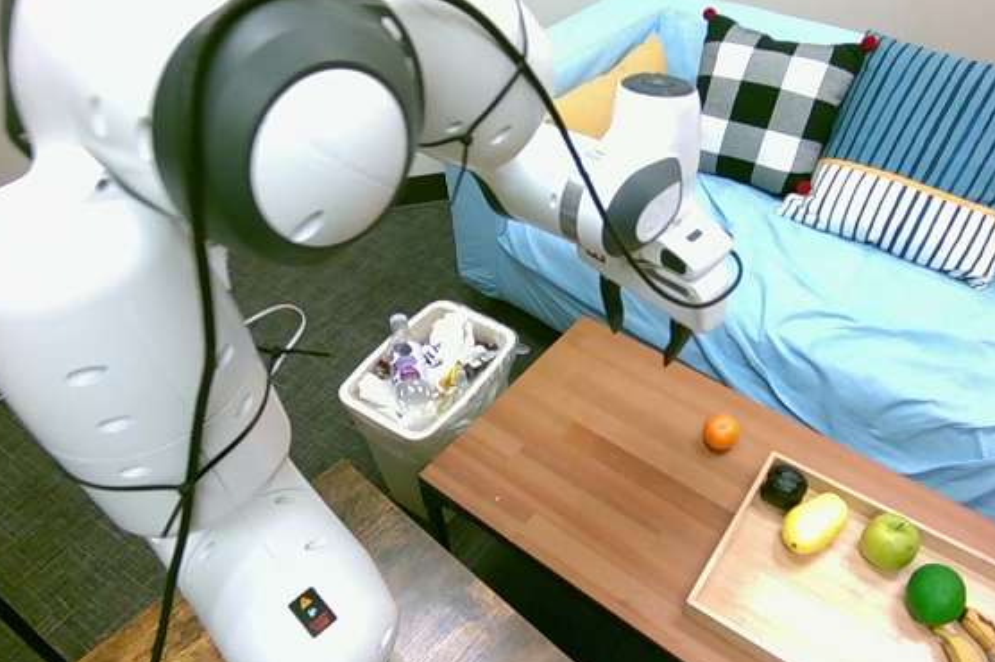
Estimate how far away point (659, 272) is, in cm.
78.8
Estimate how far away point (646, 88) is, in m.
0.64
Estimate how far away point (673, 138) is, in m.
0.65
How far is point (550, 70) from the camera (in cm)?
45.0
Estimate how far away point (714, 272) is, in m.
0.74
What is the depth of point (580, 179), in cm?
63.2
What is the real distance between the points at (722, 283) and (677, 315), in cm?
7.8
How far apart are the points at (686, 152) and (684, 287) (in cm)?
15.1
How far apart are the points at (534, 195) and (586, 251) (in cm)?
22.1
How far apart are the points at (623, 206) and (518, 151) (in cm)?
17.4
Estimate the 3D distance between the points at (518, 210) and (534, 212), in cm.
2.3
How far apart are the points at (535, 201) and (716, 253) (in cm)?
20.0
